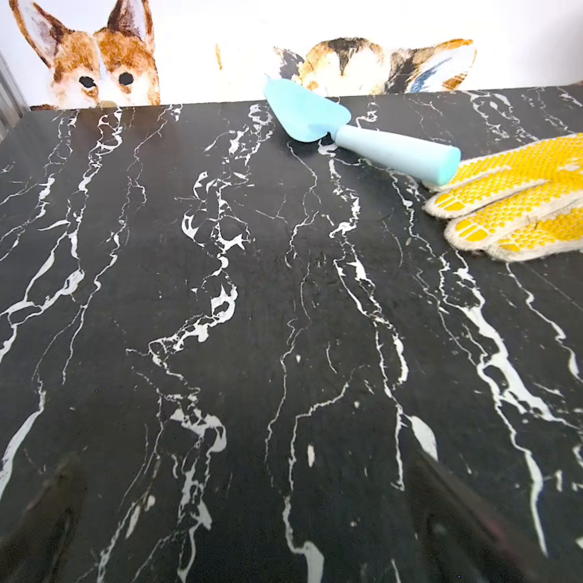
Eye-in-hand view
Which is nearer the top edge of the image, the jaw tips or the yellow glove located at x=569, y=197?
The yellow glove located at x=569, y=197
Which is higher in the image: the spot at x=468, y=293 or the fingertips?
The spot at x=468, y=293
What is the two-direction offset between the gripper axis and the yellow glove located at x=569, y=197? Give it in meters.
Right: 0.212 meters, up: 0.039 meters
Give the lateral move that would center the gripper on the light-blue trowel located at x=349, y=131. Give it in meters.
Right: 0.088 meters
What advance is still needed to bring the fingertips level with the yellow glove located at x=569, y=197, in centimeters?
15.3 centimeters
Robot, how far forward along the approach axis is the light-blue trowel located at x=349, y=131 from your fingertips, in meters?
0.248 meters
